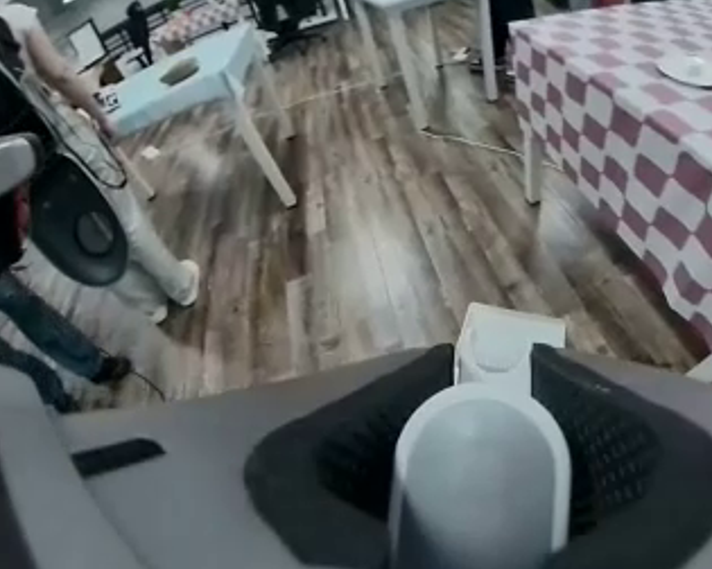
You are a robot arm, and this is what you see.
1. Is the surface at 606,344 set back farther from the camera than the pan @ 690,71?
yes
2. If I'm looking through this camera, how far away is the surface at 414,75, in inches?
about 61.1in
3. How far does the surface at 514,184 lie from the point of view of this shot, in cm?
about 134.3cm
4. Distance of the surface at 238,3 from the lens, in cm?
about 280.9cm
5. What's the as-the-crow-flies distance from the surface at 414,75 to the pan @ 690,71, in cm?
about 141.8cm
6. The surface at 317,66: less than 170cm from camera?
no
